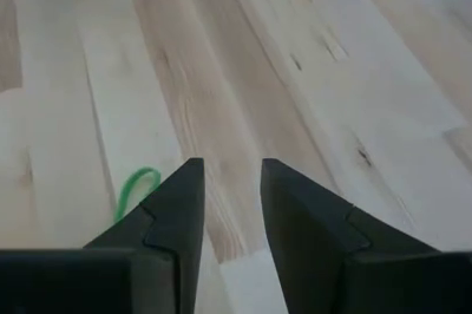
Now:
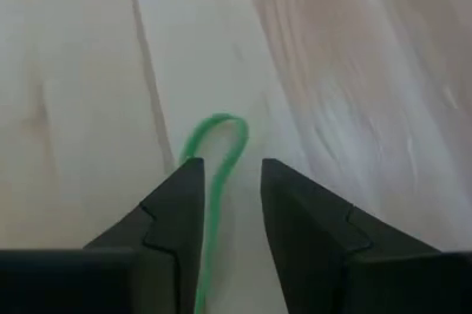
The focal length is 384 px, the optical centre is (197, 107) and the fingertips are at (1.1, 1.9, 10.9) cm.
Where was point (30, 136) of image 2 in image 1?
[20, 189]
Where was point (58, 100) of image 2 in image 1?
[40, 165]
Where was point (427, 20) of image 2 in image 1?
[264, 114]
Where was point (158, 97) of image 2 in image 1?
[106, 159]
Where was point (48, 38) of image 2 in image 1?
[34, 126]
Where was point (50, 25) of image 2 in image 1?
[35, 118]
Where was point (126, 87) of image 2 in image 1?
[85, 154]
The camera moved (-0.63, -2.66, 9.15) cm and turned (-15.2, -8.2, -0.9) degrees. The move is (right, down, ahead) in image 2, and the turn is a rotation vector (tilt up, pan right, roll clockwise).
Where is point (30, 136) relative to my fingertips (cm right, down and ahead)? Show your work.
In image 1: (20, 189)
Lens distortion: small
Corrected for the turn = (20, 189) rotated by (15.2, 8.2, 0.9) degrees = (85, 82)
Shift in x = 85 − 30 = 55 px
Pixels from centre = 85 − 197 = -112 px
Depth = (focal length × move right − pixels from centre × move ahead) ÷ shift = (384 × (-0.63) − (-112) × 9.15) ÷ 55 = (-241.92 − (-1024.8)) ÷ 55 = 782.88 ÷ 55 = 14.2 cm
Right of the camera = (x − centre x) × depth ÷ focal length = (30 − 197) × 14.2 ÷ 384 = -6.2 cm
Down from the camera = (y − centre y) × depth ÷ focal length = (136 − 107) × 14.2 ÷ 384 = 1.1 cm
From the fingertips = (right, down, depth) − fingertips = (-6.2, 1.1, 14.2) − (1.1, 1.9, 10.9) = (-7.3, -0.8, 3.3) cm
Between the fingers? no
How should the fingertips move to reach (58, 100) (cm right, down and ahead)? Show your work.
In image 1: (40, 165)
Lens distortion: small
Corrected for the turn = (40, 165) rotated by (15.2, 8.2, 0.9) degrees = (102, 60)
Shift in x = 102 − 58 = 44 px
Pixels from centre = 102 − 197 = -95 px
Depth = (focal length × move right − pixels from centre × move ahead) ÷ shift = (384 × (-0.63) − (-95) × 9.15) ÷ 44 = (-241.92 − (-869.25)) ÷ 44 = 627.33 ÷ 44 = 14.3 cm
Right of the camera = (x − centre x) × depth ÷ focal length = (58 − 197) × 14.3 ÷ 384 = -5.2 cm
Down from the camera = (y − centre y) × depth ÷ focal length = (100 − 107) × 14.3 ÷ 384 = -0.3 cm
From the fingertips = (right, down, depth) − fingertips = (-5.2, -0.3, 14.3) − (1.1, 1.9, 10.9) = (-6.3, -2.2, 3.4) cm
Between the fingers? no
